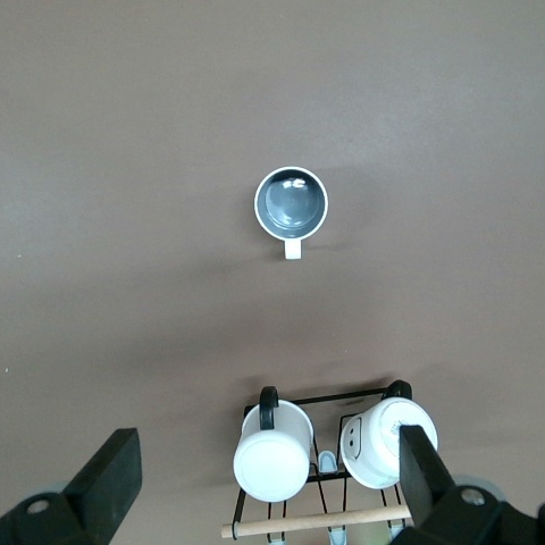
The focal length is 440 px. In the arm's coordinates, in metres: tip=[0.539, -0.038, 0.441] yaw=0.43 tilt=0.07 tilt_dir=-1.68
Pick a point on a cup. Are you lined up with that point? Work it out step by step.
Cup: pixel (277, 432)
Going straight down, the gripper lands at: (299, 260)
Gap right in the image ≈ -0.024 m
Gap up in the image ≈ -0.178 m
Image right, in the arm's axes = (cos(yaw), sin(yaw)) = (cos(0.43), sin(0.43)) = (0.909, 0.417)
Image up, in the arm's axes = (-sin(yaw), cos(yaw)) = (-0.417, 0.909)
Move = gap right * image right + gap up * image up = -0.024 * (0.909, 0.417) + (-0.178) * (-0.417, 0.909) = (0.052, -0.172) m
Target = tip + move = (0.539, -0.038) + (0.052, -0.172) = (0.591, -0.210) m
Distance to move = sqrt(0.052^2 + (-0.172)^2) = 0.180 m
Lined up (within 0.02 m)? 0.180 >= 0.02, so no
